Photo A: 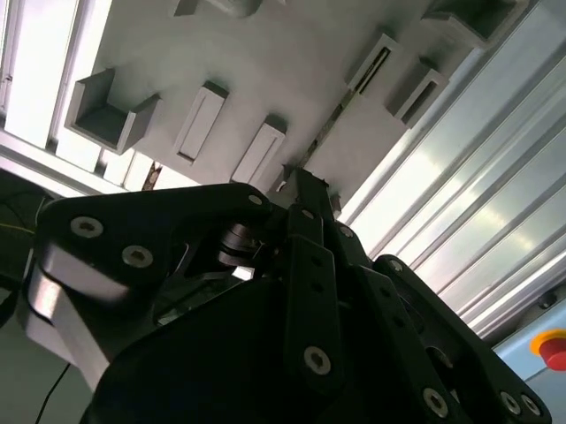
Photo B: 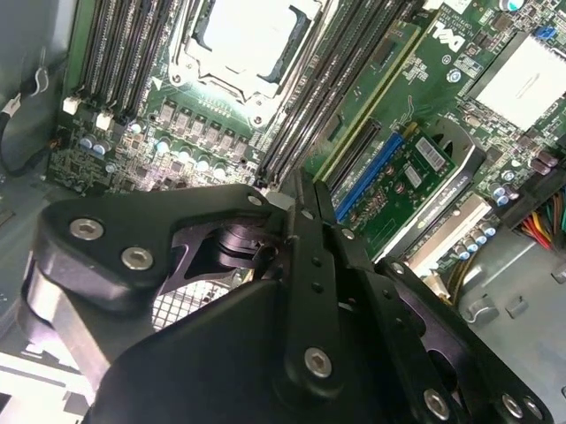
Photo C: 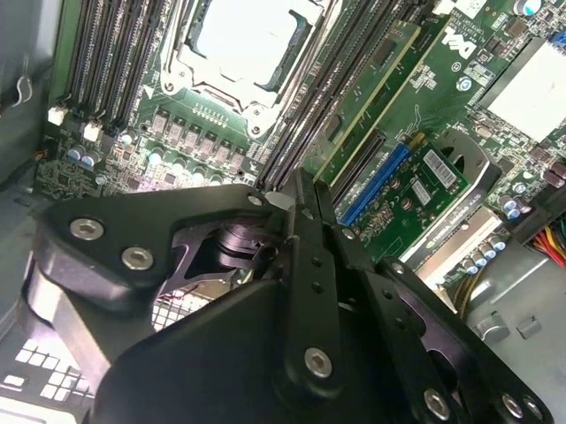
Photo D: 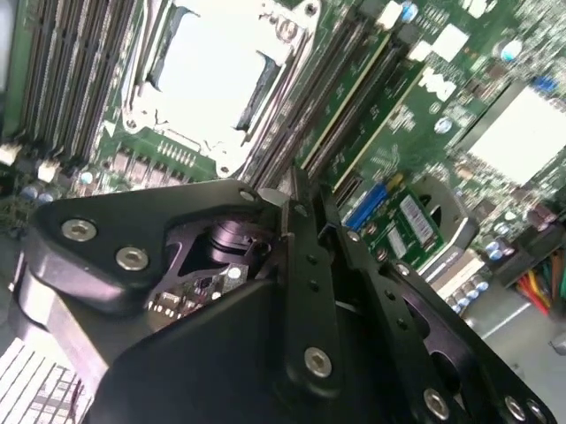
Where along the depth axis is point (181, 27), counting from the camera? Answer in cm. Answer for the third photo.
18.3
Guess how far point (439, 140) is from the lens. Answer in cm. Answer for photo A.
26.0
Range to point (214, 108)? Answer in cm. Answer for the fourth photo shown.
18.0
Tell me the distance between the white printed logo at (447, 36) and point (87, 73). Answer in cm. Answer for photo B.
21.6
